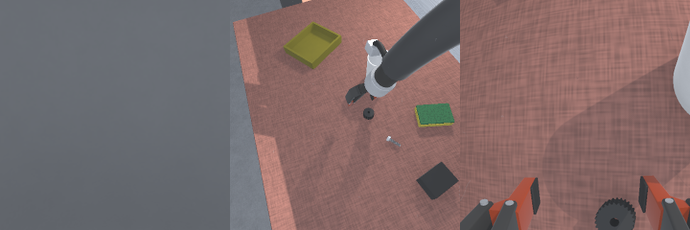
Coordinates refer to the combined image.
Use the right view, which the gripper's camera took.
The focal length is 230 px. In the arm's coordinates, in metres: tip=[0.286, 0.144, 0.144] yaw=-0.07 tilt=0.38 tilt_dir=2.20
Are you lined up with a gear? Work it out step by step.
Gear: at (613, 225)
Where the gripper would land: (603, 179)
Error right in the image ≈ 0.012 m
Error up in the image ≈ -0.036 m
Image right, in the arm's axes = (cos(yaw), sin(yaw)) = (cos(-0.07), sin(-0.07)) = (0.998, -0.070)
Image up, in the arm's axes = (-sin(yaw), cos(yaw)) = (0.070, 0.998)
Move = error right * image right + error up * image up = 0.012 * (0.998, -0.070) + (-0.036) * (0.070, 0.998) = (0.009, -0.037) m
New position = tip + move = (0.286, 0.144) + (0.009, -0.037) = (0.295, 0.107) m
Distance to move = sqrt(0.009^2 + (-0.037)^2) = 0.038 m
Lined up (within 0.02 m)? 0.038 >= 0.02, so no
